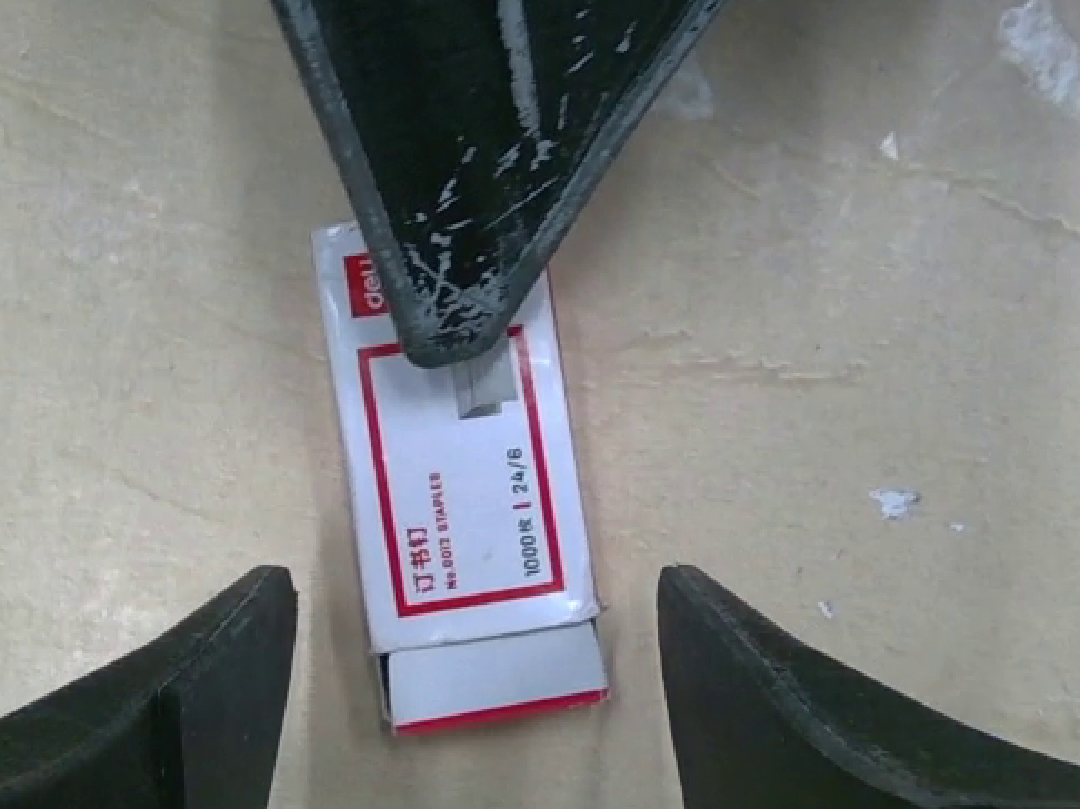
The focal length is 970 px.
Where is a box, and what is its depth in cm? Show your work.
Pixel: (456, 434)
Edges: (349, 482), (571, 450)
Size in the image = sqrt((571 - 349)^2 + (482 - 450)^2) = 224 px
True size ≈ 3.7 cm
Depth = focal length * true size / size in the image = 970 * 3.7 / 224 = 16.0 cm
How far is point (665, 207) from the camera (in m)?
0.171
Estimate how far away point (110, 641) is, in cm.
16.6
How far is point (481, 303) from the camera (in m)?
0.130
